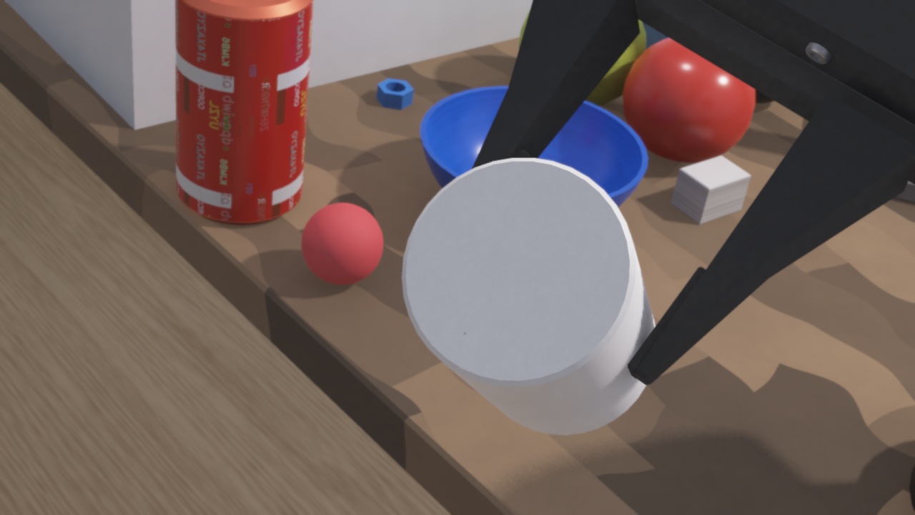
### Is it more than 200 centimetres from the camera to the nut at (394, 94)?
No

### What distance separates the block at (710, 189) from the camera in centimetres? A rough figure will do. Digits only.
70

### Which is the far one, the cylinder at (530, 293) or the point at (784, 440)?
point at (784, 440)

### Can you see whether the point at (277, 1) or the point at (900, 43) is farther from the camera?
point at (277, 1)

